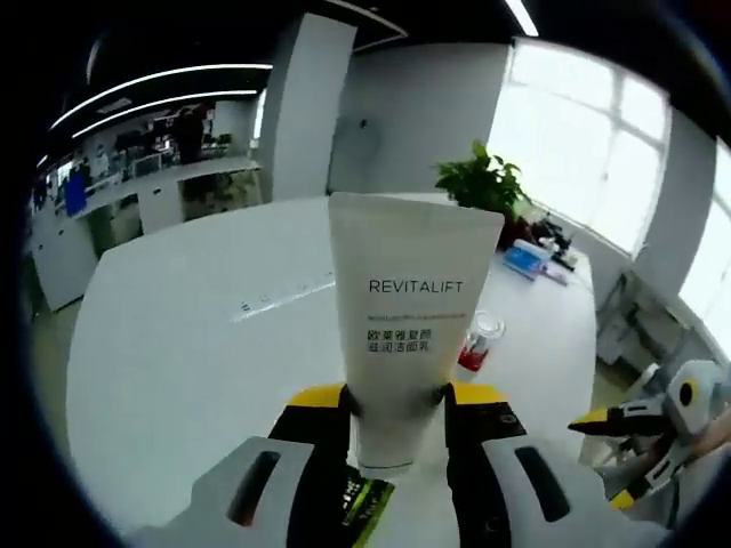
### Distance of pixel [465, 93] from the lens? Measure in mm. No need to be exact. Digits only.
1789

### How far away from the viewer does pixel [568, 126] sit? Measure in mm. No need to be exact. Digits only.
1332

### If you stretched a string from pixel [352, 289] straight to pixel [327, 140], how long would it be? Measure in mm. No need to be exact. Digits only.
2900

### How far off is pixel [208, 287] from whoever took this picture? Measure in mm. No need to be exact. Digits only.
398

